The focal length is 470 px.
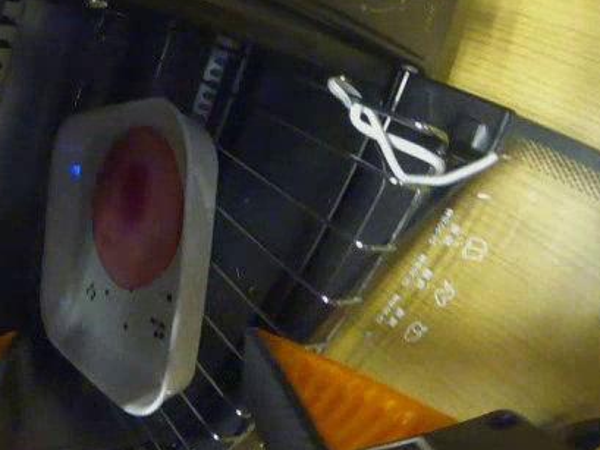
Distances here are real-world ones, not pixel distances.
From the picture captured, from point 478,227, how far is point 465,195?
0.015m

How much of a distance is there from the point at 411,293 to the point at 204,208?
95mm

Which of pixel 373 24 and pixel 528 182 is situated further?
pixel 528 182

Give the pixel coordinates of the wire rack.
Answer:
(283,226)

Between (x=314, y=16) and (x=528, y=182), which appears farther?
(x=528, y=182)

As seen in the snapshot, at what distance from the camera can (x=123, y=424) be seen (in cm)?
22.7

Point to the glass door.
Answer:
[540,285]

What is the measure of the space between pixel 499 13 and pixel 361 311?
154 millimetres

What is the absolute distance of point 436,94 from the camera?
15.1 centimetres

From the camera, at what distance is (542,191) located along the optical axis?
15.8cm

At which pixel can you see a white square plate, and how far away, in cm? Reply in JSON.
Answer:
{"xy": [129, 270], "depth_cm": 18.6}

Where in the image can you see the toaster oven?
[72, 6]

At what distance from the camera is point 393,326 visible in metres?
0.196

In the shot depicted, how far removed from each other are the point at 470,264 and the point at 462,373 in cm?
4.9

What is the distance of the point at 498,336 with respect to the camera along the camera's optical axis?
166 mm

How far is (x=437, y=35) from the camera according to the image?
158 millimetres

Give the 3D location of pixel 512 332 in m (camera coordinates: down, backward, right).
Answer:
(0.049, -0.162, 0.084)

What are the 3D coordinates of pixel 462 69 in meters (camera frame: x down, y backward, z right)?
(-0.068, -0.181, 0.073)

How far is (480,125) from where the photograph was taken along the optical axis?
5.64 inches

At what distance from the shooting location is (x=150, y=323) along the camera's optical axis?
6.86 inches

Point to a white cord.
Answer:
(393, 145)
